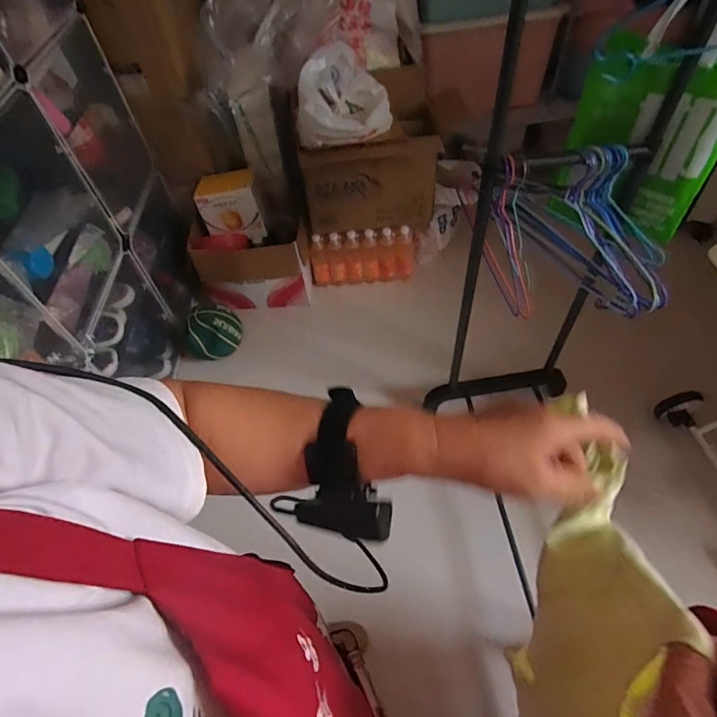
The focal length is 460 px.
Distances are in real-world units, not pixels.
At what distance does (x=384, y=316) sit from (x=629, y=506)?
1070mm

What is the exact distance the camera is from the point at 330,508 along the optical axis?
0.344 m

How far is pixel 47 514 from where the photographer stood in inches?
7.27

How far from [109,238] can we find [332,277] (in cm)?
81.0

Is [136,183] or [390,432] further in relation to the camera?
[136,183]

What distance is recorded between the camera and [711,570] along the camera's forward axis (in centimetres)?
123.4

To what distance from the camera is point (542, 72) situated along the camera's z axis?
1945 millimetres

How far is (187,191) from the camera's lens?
169.3 cm

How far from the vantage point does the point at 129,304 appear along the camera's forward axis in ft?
4.936

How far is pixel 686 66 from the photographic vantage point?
0.712m

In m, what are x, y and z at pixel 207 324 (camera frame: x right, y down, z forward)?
(-0.508, -0.114, 1.555)

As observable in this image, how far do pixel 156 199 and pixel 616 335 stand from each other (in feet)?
5.362

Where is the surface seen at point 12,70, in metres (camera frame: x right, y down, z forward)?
(-0.733, -0.610, 0.977)

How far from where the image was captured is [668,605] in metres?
0.262

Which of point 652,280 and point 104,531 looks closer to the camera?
point 104,531

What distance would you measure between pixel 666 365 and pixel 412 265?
3.026ft

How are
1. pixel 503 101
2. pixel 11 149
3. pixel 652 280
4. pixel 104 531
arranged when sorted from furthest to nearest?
pixel 11 149 > pixel 652 280 > pixel 503 101 > pixel 104 531

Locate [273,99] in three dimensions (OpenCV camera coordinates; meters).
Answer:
(-0.296, -0.906, 1.615)

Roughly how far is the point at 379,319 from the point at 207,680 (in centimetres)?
174.1

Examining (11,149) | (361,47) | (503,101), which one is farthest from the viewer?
(361,47)

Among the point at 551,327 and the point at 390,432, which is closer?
the point at 390,432

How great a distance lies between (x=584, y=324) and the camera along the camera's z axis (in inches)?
63.46

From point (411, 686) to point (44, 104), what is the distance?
169.6 centimetres
